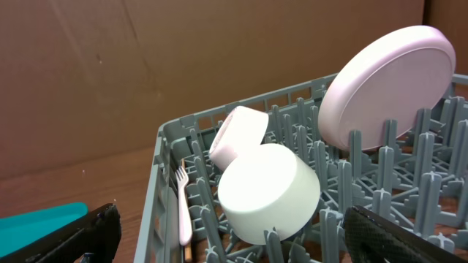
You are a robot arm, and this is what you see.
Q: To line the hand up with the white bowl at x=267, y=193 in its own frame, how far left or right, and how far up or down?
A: The alignment correction needed for the white bowl at x=267, y=193 in the end effector's frame is 1.4 in to the right and 3.3 in down.
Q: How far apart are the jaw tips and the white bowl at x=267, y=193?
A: About 5.8 in from the white bowl at x=267, y=193.
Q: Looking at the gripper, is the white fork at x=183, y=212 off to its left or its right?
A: Confirmed: left.
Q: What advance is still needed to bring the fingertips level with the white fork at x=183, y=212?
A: Estimated 6.9 in.
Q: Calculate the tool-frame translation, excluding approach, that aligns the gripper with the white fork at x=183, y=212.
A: Shift 2.6 in to the left and 6.4 in down.
